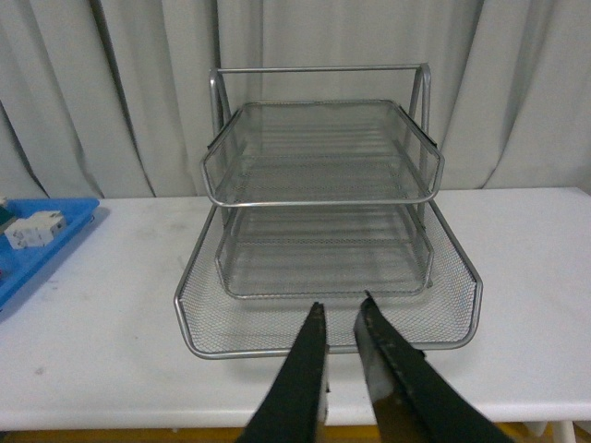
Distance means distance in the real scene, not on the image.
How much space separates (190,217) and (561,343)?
58.4cm

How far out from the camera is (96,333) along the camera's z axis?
447 mm

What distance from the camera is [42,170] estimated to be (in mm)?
699

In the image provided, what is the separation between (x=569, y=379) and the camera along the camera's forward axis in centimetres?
37.6

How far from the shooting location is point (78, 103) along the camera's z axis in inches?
24.30

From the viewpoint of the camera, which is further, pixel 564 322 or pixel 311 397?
pixel 564 322

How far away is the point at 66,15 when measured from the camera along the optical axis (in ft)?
1.780

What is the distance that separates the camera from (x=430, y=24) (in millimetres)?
560

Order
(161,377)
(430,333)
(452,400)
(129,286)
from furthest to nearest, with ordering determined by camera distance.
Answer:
(129,286)
(161,377)
(430,333)
(452,400)

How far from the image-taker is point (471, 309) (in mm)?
304

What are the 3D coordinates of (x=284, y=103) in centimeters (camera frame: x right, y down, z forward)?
(-1.9, -20.9, 62.8)

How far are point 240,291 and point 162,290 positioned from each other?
4.35 inches

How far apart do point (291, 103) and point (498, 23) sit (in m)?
0.339

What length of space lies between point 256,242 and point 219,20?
0.345m

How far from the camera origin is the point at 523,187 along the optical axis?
72.7cm

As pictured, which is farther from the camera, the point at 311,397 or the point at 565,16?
the point at 565,16

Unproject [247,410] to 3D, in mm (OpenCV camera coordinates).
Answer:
(-48, 180, 356)

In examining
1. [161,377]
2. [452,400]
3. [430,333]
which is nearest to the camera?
[452,400]

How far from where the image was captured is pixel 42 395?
37.8 cm

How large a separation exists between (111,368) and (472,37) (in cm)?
68.6

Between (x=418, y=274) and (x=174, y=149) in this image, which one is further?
(x=174, y=149)

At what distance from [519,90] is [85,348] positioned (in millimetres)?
746

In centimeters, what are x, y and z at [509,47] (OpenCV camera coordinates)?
(33.5, -28.1, 57.2)
